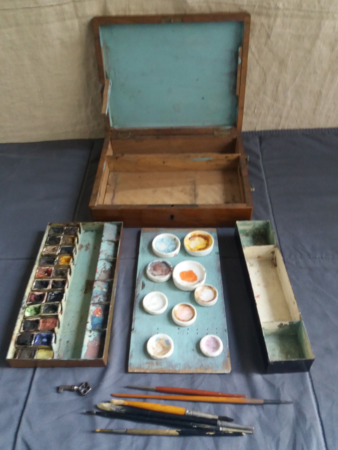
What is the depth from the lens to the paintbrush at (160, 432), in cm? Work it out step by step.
Edges: (94, 432), (242, 432)
Physical size across the view ~ 15.1 cm
Apparent size = 242 - 94 = 148 px
Focal length ~ 360 px
Depth = focal length * physical size / apparent size = 360 * 15.1 / 148 = 36.7 cm
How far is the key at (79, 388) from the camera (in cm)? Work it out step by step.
Edges: (57, 392), (90, 387)
Physical size across the view ~ 3.8 cm
Apparent size = sqrt((90 - 57)**2 + (392 - 387)**2) = 33 px
Depth = focal length * physical size / apparent size = 360 * 3.8 / 33 = 41.5 cm
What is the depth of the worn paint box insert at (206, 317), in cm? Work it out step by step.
Edges: (180, 227), (179, 373)
Physical size across the view ~ 19.6 cm
Apparent size = sqrt((180 - 179)**2 + (373 - 227)**2) = 146 px
Depth = focal length * physical size / apparent size = 360 * 19.6 / 146 = 48.3 cm
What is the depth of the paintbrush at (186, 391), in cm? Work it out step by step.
Edges: (127, 386), (246, 395)
Physical size across the view ~ 13.1 cm
Apparent size = sqrt((246 - 127)**2 + (395 - 386)**2) = 119 px
Depth = focal length * physical size / apparent size = 360 * 13.1 / 119 = 39.6 cm
